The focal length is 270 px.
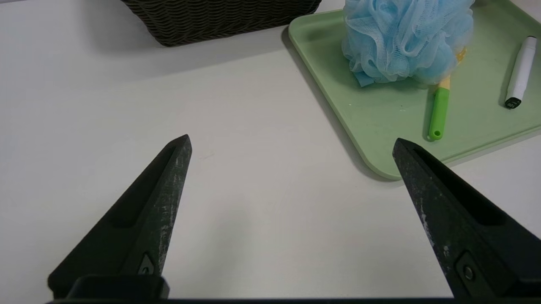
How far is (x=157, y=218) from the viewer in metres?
0.083

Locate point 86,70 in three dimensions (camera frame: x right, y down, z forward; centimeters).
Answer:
(-22.5, -10.2, 33.2)

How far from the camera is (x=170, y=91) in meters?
0.320

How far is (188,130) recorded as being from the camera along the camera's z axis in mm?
294

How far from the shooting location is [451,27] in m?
0.278

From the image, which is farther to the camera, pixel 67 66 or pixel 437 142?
pixel 67 66

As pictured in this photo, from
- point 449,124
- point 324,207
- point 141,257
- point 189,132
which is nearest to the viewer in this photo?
point 141,257

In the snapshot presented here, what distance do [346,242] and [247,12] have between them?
296 mm

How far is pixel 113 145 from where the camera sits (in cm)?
28.1

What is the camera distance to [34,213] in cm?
24.1

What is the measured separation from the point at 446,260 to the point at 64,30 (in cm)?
48.3

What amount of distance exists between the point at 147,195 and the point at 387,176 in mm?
241

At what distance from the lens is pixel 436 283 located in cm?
22.8

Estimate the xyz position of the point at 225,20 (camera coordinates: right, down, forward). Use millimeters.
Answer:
(-56, -171, 347)

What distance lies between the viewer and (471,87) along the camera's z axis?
1.136 ft

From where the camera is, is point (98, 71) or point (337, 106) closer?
point (337, 106)

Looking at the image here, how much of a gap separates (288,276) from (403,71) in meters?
0.246

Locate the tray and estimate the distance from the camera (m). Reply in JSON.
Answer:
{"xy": [383, 125], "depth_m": 0.308}
